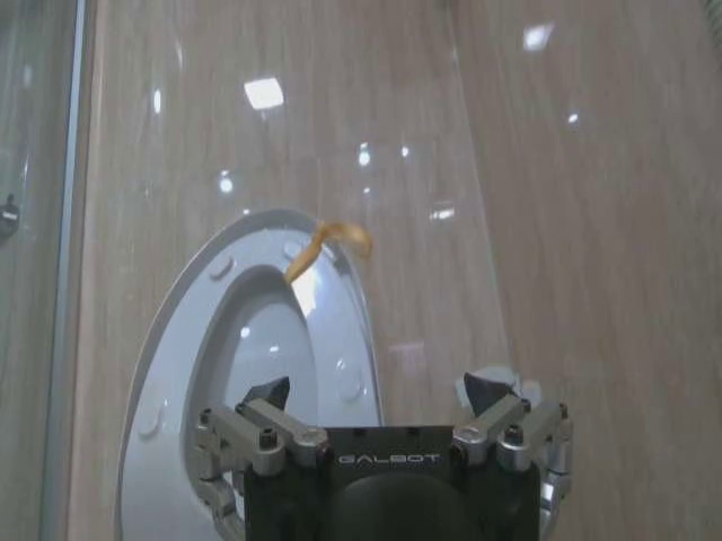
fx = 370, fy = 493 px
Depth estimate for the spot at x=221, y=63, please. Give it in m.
about 1.065 metres
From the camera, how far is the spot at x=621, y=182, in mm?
about 410 millimetres
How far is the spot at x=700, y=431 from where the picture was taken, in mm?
about 336 millimetres
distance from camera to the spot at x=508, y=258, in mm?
about 796 millimetres
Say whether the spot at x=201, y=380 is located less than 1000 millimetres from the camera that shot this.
yes
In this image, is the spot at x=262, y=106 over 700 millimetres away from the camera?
yes
